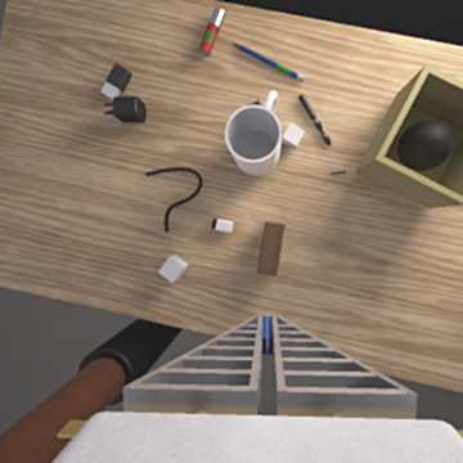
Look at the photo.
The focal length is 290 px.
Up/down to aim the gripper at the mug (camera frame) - up
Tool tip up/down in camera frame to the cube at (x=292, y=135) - up
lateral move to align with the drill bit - 2.7 inches to the right
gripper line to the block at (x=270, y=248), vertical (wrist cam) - 0.2 inches up
